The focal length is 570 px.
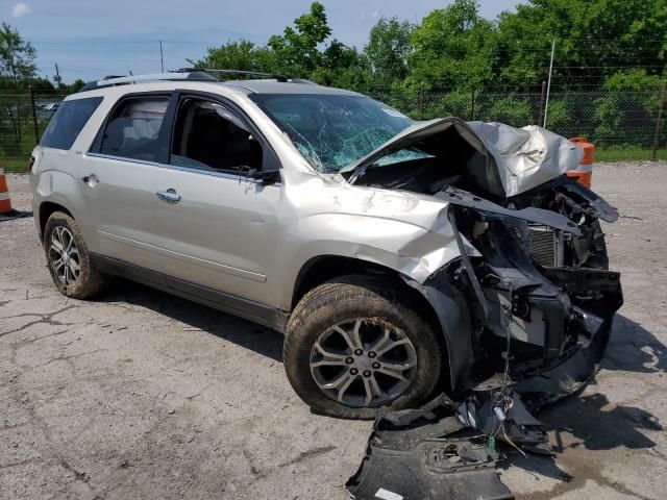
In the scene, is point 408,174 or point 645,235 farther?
point 645,235

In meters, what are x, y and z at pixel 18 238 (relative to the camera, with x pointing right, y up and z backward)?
(-4.17, 0.16, -7.59)

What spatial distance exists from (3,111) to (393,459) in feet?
51.7

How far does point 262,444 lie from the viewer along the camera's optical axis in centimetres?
306

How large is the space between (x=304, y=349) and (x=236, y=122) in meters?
1.55

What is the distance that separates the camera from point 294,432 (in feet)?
10.3

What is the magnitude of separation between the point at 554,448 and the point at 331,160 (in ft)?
6.64

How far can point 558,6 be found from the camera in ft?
71.0

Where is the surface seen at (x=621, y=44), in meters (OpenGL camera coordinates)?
(10.89, 7.78, -21.69)

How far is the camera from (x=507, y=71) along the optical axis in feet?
72.8

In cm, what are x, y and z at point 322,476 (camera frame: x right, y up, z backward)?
(-5, -110, -279)

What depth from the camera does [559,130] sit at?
1711 centimetres

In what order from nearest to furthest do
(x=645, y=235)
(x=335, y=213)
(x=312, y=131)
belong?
(x=335, y=213), (x=312, y=131), (x=645, y=235)

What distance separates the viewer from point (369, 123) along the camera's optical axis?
163 inches

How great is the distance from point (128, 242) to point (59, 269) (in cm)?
136

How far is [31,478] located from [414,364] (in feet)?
6.49

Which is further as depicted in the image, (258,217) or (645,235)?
(645,235)

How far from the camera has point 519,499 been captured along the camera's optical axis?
2.58 meters

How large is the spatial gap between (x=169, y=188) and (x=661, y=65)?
2331cm

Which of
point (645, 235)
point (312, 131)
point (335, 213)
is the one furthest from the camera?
point (645, 235)

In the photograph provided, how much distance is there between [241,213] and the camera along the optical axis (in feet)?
11.4

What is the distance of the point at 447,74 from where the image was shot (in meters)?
23.6
